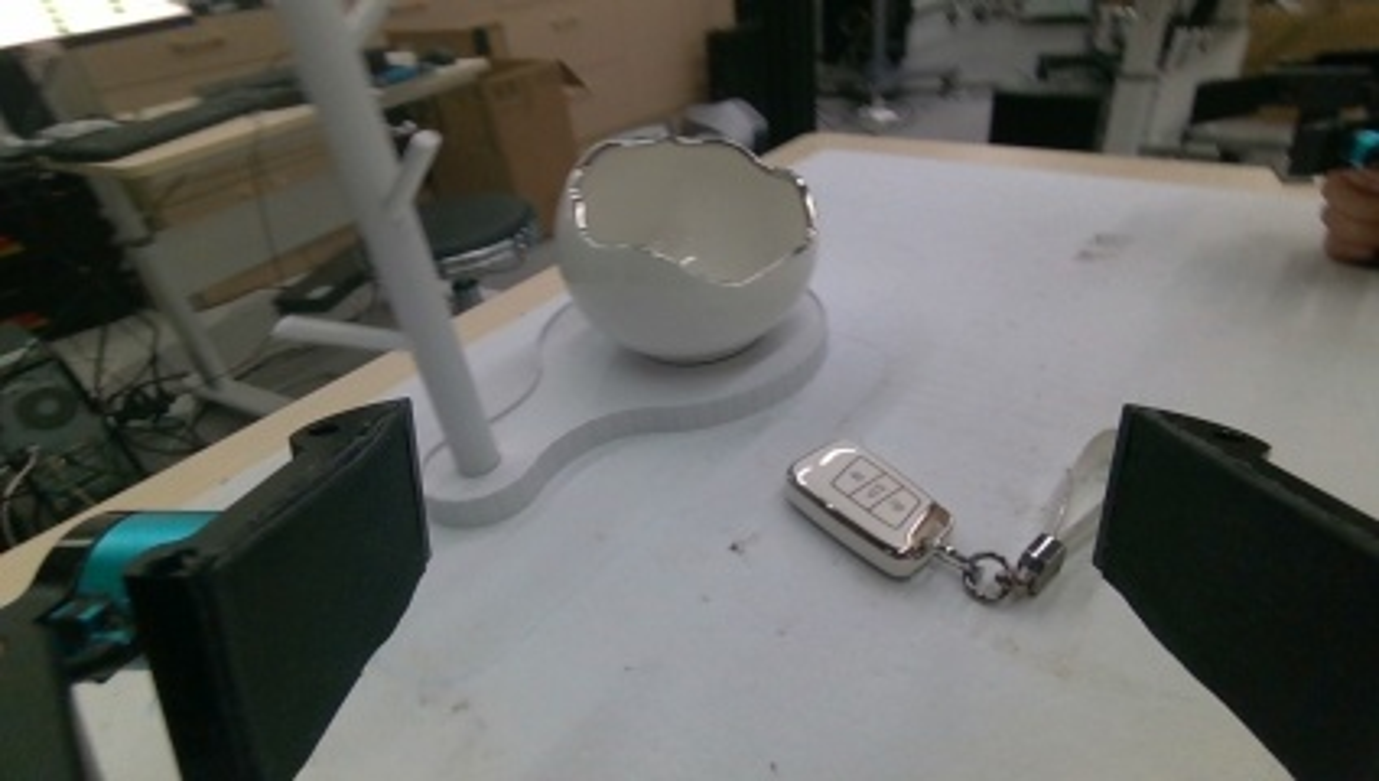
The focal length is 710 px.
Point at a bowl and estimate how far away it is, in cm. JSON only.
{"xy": [687, 235], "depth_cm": 41.9}
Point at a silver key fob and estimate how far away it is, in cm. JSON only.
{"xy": [843, 486], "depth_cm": 28.2}
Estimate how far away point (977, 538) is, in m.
0.273
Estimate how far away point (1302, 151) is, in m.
0.369
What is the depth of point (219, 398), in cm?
165.5
